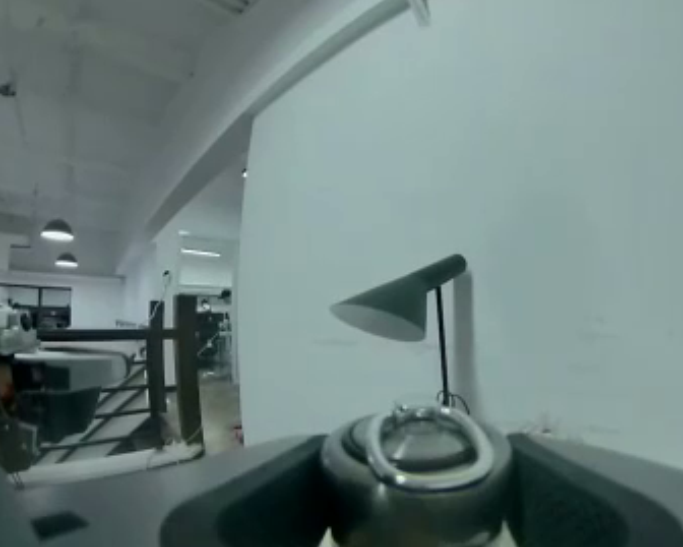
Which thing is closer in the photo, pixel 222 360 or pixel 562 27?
pixel 562 27

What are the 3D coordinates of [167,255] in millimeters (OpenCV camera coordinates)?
(-2295, -248, 3967)

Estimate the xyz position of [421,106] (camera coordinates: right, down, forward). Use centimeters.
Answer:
(19.4, -44.3, 73.5)

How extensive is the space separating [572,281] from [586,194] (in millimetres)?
166

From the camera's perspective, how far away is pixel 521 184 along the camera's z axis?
52.6 cm

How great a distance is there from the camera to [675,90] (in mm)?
296

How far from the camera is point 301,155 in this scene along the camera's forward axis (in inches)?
44.35

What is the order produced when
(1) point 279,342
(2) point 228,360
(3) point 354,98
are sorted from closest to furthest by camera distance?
(3) point 354,98, (1) point 279,342, (2) point 228,360

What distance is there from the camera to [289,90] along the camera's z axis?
50.77 inches

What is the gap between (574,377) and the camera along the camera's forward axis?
0.42m

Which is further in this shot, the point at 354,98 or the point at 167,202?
the point at 167,202

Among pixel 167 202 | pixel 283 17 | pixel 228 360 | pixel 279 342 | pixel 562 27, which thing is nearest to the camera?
pixel 562 27

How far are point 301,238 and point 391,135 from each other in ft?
1.49

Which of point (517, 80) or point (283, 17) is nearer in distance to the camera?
point (517, 80)

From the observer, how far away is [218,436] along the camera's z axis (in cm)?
254.2

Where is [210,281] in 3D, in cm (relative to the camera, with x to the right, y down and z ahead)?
(-200.6, 11.3, 469.7)

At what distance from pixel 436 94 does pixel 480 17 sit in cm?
25.9

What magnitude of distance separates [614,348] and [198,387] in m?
2.53

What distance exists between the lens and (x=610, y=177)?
1.298 feet

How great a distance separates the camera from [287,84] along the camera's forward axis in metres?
1.27

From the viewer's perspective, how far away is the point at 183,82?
2848mm

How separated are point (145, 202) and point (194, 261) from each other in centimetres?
126.7

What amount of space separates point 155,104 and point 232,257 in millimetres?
2364
